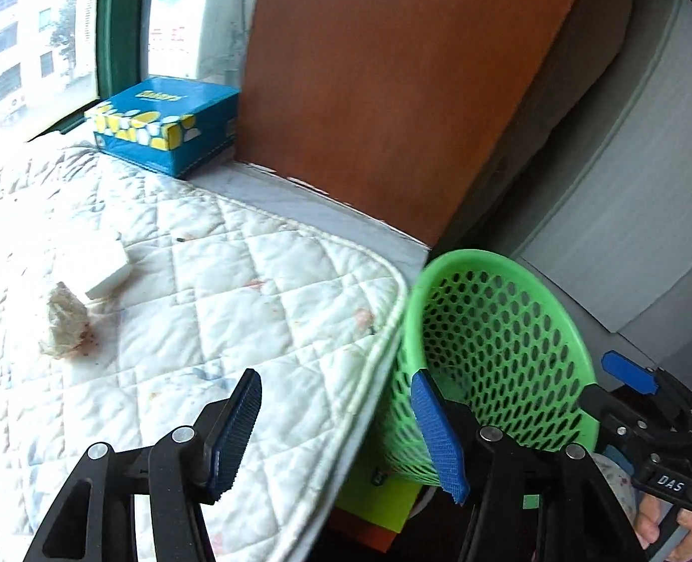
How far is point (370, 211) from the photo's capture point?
15.26 inches

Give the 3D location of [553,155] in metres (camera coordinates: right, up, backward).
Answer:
(0.438, 0.271, -0.503)

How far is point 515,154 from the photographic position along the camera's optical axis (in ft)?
1.728

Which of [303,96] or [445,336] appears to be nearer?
[303,96]

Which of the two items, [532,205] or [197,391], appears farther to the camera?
[532,205]

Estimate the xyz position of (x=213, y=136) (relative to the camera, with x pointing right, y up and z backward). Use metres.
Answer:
(-0.184, 0.206, -0.373)

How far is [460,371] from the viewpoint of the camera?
459 millimetres

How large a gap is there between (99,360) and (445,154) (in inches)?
15.33

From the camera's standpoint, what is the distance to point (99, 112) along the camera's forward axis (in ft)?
0.977

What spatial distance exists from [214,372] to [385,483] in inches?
11.96

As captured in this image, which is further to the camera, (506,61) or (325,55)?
(325,55)

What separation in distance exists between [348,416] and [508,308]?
262 millimetres

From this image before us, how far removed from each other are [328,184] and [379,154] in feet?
0.273

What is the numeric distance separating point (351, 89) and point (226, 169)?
20.9 centimetres

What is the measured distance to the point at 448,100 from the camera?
25.4 cm

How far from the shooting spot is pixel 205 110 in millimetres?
327

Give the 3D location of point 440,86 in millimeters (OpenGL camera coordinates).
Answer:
(92, 189, -246)

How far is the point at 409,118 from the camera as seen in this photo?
0.284m

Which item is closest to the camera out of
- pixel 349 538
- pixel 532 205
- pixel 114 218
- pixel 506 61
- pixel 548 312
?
pixel 506 61

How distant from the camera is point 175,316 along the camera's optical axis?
0.801 feet

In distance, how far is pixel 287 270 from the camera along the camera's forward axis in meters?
0.304

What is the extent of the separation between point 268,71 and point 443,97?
19.8 cm

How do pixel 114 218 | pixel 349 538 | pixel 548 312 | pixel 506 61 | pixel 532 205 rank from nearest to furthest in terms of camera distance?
1. pixel 506 61
2. pixel 114 218
3. pixel 548 312
4. pixel 349 538
5. pixel 532 205
